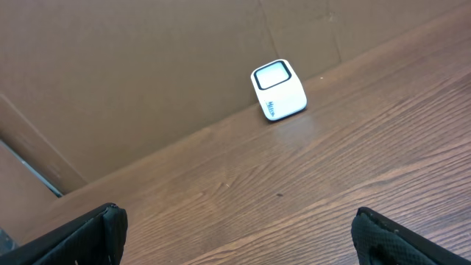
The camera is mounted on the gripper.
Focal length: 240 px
Measured at the fingertips, my distance to the white scanner is 0.428 meters.
